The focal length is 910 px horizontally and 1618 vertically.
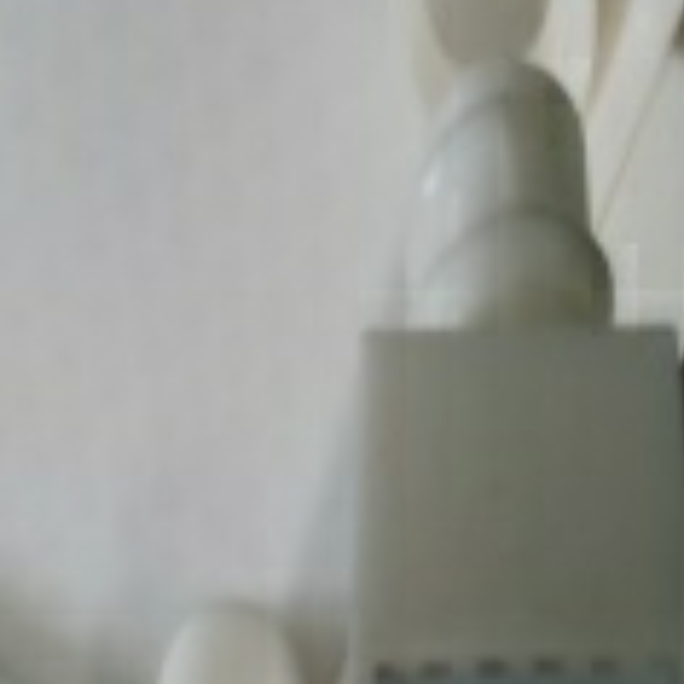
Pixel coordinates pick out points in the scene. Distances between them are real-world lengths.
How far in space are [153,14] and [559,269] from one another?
109 millimetres

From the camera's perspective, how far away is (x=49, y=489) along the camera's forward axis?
204 mm

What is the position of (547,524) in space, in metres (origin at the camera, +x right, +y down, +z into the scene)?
(0.017, 0.009, 0.075)

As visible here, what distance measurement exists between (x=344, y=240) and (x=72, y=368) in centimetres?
5.8

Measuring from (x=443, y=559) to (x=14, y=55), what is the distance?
132 millimetres

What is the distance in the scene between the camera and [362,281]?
7.36 inches

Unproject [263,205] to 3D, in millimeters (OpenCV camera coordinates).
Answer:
(-15, -15, 184)

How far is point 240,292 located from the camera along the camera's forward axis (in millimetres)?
190

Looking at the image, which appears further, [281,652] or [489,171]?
[281,652]

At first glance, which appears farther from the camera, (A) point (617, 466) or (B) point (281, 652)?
(B) point (281, 652)

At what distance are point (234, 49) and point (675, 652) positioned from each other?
12.5 centimetres

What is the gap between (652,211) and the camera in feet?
0.493

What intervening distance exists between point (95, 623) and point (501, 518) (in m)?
0.154

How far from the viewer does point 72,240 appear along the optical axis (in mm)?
190

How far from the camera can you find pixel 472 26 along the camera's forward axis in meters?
0.170

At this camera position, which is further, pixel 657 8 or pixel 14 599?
pixel 14 599

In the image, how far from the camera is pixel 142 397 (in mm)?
198

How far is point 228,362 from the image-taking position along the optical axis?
194 mm

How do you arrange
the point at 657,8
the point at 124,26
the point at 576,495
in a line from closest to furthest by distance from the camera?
1. the point at 576,495
2. the point at 657,8
3. the point at 124,26

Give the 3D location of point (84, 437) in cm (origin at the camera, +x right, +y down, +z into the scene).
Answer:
(-5.3, 1.1, 20.1)

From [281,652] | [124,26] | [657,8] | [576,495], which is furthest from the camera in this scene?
[281,652]

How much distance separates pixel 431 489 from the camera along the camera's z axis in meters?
0.077

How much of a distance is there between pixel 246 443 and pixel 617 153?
0.089 m
